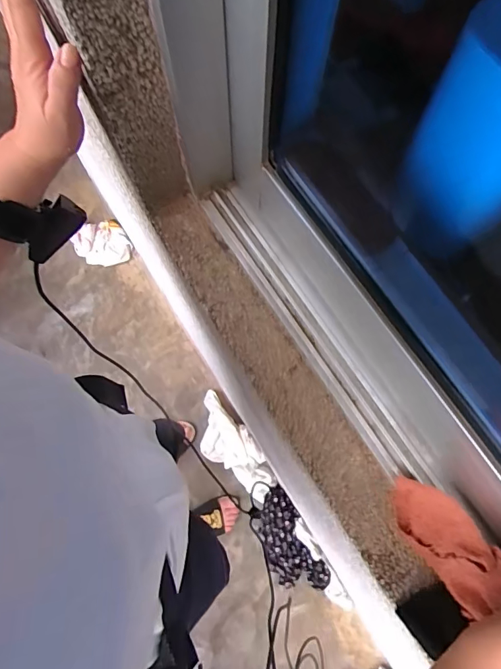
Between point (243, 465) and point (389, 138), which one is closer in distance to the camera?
point (389, 138)

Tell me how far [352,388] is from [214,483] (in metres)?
0.954

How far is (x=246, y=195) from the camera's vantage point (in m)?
0.498

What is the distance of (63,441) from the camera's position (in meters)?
0.293

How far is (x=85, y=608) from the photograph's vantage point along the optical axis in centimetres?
26.5

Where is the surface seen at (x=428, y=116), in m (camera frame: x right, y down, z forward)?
(0.239, -0.294, 0.587)

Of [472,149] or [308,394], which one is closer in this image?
[308,394]

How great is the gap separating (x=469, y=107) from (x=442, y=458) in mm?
420

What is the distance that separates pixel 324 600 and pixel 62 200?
4.040 feet

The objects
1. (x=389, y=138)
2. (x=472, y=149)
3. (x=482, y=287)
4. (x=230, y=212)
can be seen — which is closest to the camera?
(x=230, y=212)

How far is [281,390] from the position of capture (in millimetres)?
455

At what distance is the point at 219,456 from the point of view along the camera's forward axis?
128.5 cm

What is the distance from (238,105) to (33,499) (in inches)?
27.09

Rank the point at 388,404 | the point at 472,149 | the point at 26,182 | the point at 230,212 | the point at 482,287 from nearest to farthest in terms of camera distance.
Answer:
1. the point at 26,182
2. the point at 388,404
3. the point at 230,212
4. the point at 472,149
5. the point at 482,287

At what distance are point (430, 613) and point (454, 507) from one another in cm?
9.4

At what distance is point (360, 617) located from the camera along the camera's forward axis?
1189 mm

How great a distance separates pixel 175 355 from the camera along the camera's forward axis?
1371 mm

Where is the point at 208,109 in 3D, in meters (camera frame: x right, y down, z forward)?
(-0.070, -0.376, 0.729)

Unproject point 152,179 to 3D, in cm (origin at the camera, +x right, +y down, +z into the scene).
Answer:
(-10.3, -16.2, 45.8)

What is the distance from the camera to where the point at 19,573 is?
9.84 inches

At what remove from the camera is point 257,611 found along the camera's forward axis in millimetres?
1229

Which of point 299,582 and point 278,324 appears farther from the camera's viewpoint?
point 299,582

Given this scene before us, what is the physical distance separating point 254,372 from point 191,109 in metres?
0.502
